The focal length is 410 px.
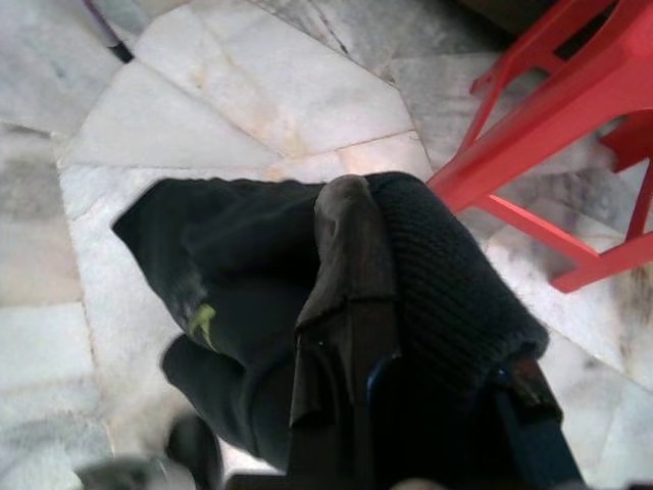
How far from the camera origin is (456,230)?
0.247ft

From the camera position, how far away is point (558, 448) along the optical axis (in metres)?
0.066

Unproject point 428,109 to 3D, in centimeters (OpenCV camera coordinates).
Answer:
(19.8, -26.0, 82.3)

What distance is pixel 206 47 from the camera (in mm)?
782

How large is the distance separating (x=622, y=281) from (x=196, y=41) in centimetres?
94.4

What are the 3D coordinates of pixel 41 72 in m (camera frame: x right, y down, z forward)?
(-0.503, -0.294, 0.724)

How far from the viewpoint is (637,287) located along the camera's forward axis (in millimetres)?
812

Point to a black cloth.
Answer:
(225, 276)

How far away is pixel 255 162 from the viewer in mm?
737

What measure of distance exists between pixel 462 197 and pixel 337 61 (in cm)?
37.6

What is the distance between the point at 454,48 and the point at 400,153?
0.284 metres

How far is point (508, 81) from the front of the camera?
75.2cm

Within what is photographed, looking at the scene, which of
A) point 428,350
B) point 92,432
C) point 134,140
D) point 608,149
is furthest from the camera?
point 608,149

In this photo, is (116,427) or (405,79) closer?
(116,427)

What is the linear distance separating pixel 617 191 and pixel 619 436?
466mm

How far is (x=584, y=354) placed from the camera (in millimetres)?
762

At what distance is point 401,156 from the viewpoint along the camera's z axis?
788 mm

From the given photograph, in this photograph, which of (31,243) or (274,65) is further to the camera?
(274,65)
